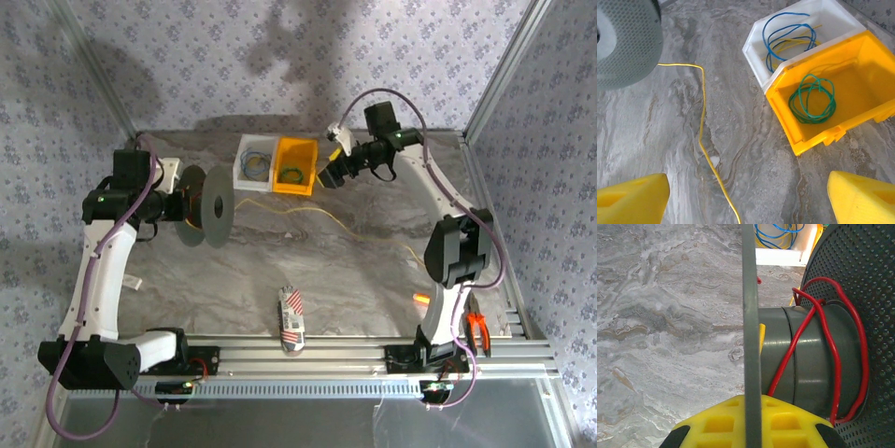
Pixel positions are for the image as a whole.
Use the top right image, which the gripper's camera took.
Is the target, the white plastic bin located at (754, 47), left or right of where the fingers are? Right
Along the gripper's axis, how far is the white plastic bin located at (754, 47) ahead of the jaws? [inches] Round it. 12in
